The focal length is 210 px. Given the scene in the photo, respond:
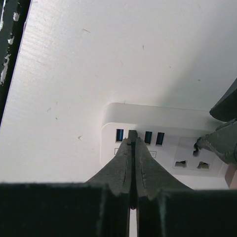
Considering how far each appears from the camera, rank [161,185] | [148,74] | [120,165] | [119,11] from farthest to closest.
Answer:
[148,74]
[119,11]
[120,165]
[161,185]

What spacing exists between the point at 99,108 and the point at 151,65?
5.8cm

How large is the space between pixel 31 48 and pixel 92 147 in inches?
3.96

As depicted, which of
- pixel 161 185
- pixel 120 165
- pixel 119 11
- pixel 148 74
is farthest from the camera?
pixel 148 74

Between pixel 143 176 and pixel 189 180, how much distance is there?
0.158 metres

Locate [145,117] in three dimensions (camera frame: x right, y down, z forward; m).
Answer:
(0.022, -0.001, 0.167)

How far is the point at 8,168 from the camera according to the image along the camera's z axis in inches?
9.09

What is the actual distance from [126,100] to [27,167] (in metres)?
0.130

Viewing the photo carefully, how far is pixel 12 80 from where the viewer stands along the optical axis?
179mm

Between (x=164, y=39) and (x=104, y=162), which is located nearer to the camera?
(x=164, y=39)

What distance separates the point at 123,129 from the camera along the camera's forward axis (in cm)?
16.1

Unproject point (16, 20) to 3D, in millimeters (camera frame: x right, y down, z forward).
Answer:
(-71, -69, 154)

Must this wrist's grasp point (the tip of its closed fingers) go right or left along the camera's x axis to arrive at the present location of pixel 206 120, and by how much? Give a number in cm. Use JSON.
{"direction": "right", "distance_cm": 6.2}

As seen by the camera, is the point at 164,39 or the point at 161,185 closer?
the point at 161,185

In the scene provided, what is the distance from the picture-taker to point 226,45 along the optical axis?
0.153 meters

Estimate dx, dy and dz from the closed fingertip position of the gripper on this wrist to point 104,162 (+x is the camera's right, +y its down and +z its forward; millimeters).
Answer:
(-22, 19, 29)

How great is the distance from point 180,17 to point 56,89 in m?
0.111

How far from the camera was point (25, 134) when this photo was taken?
20.7cm

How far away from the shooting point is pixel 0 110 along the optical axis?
194 millimetres

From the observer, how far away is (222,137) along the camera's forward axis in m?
0.113

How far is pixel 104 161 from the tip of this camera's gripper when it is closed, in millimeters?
40

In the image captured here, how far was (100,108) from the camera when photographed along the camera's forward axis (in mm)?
188

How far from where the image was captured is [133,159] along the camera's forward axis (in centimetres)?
10.7

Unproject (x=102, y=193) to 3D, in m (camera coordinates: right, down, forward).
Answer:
(-0.003, 0.013, 0.036)

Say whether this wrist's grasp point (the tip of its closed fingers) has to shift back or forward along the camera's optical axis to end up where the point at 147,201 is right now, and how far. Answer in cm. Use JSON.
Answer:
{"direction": "back", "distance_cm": 10.6}

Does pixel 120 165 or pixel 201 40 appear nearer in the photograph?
pixel 120 165

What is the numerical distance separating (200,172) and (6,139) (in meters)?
0.182
